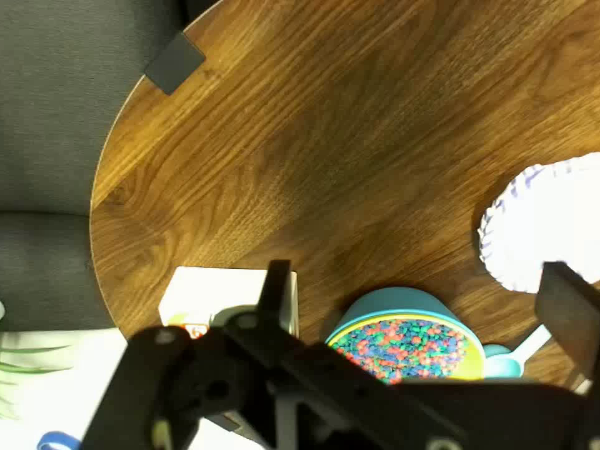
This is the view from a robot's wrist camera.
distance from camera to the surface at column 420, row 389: 94 mm
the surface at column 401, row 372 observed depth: 502 mm
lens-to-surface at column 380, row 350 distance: 483 mm
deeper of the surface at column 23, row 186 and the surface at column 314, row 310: the surface at column 23, row 186
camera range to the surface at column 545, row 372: 569 mm
